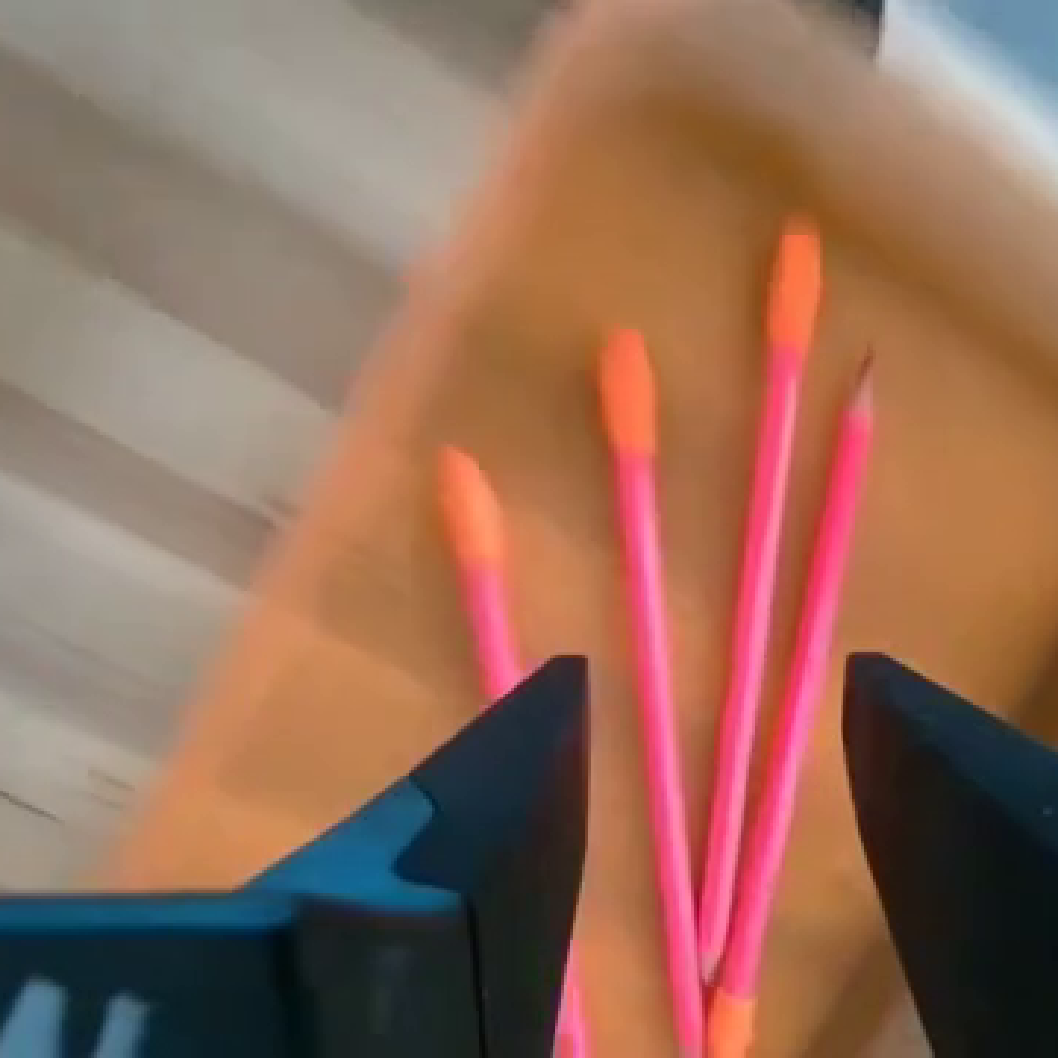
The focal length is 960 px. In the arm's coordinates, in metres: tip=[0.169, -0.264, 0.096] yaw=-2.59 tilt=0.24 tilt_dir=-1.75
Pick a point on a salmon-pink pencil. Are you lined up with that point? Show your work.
Salmon-pink pencil: pixel (630, 412)
Spot straight below the gripper: (605, 525)
Error right in the picture ≈ 0.005 m
Error up in the picture ≈ 0.026 m
Picture right, in the arm's axes = (cos(yaw), sin(yaw)) = (cos(-2.59), sin(-2.59)) = (-0.852, -0.524)
Picture up, in the arm's axes = (-sin(yaw), cos(yaw)) = (0.524, -0.852)
Move = error right × picture right + error up × picture up = 0.005 × (-0.852, -0.524) + 0.026 × (0.524, -0.852) = (0.009, -0.025) m
New position = tip + move = (0.169, -0.264) + (0.009, -0.025) = (0.178, -0.289) m
Length of the move = √(0.009² + (-0.025)²) = 0.027 m
Lined up (within 0.02 m)? 0.027 ≥ 0.02, so no
